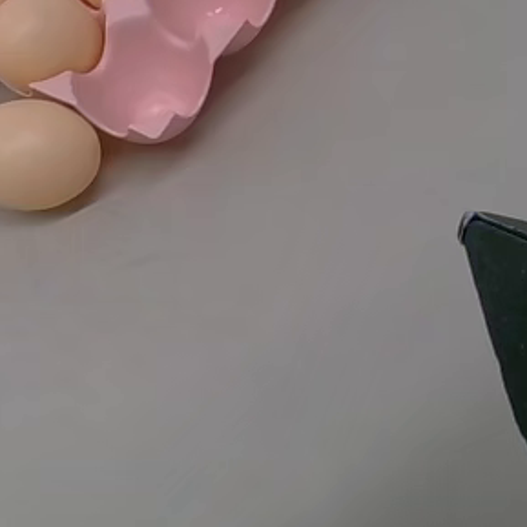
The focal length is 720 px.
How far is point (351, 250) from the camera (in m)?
0.22
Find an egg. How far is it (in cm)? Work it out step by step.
Location: (30, 150)
Edges: (31, 99), (31, 210)
Size in pixels = 210 − 99 = 111 px
True size ≈ 3.8 cm
Depth = focal length × true size ÷ size in pixels = 720 × 3.8 ÷ 111 = 24.6 cm
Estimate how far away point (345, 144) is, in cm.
24.2
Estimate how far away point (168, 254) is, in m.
0.23
